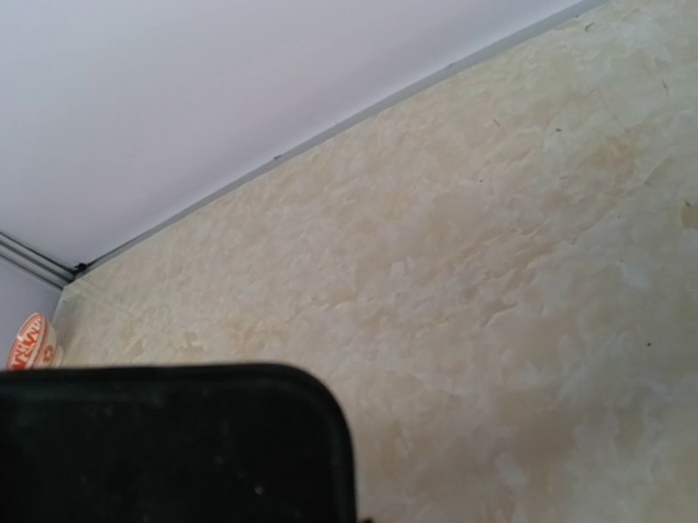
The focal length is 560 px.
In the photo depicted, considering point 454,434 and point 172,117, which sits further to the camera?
point 172,117

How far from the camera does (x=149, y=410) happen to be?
0.09 meters

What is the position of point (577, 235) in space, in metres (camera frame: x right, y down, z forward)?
(0.154, -0.017, 0.351)

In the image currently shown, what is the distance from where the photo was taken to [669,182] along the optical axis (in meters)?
0.32

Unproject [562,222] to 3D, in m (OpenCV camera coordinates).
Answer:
(0.149, -0.027, 0.364)

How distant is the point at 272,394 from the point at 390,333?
0.33 metres

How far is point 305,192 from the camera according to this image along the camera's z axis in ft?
1.90

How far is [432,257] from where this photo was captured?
42.3 cm

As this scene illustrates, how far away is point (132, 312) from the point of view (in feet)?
2.31

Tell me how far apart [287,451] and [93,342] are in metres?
0.74

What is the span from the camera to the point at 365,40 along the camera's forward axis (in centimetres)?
53.7

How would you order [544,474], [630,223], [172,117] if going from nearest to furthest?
1. [544,474]
2. [630,223]
3. [172,117]

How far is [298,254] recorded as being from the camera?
0.53 m

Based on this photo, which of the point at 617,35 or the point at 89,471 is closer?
the point at 89,471

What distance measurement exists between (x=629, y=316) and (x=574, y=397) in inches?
2.26

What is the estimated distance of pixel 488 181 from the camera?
0.42m

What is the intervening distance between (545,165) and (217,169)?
17.70 inches

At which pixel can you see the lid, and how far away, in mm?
(27,340), 807 mm
